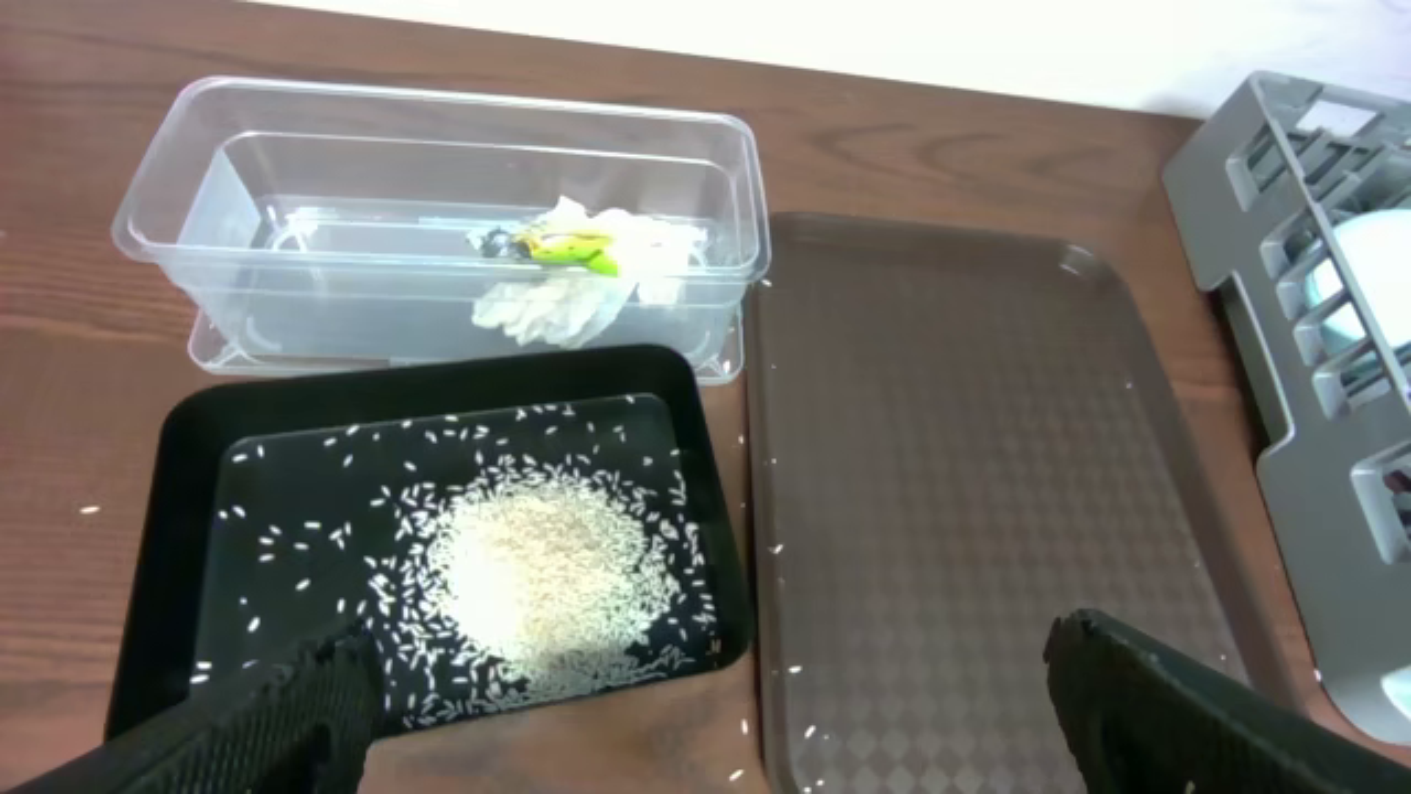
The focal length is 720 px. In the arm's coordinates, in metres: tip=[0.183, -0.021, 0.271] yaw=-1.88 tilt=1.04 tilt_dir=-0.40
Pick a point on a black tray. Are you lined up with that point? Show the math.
Black tray: at (166, 572)
Going straight down, the gripper lands: below the image
Error right in the image: about -0.213 m
Error up in the image: about 0.086 m
Image right, in the arm's axes = (cos(yaw), sin(yaw)) = (cos(-1.88), sin(-1.88)) = (-0.304, -0.953)
Image up, in the arm's axes = (-sin(yaw), cos(yaw)) = (0.953, -0.304)
Move = error right * image right + error up * image up = -0.213 * (-0.304, -0.953) + 0.086 * (0.953, -0.304) = (0.147, 0.177) m
New position = tip + move = (0.183, -0.021) + (0.147, 0.177) = (0.330, 0.156) m
Distance to move = sqrt(0.147^2 + 0.177^2) = 0.230 m
Lined up (within 0.02 m)? 0.230 >= 0.02, so no
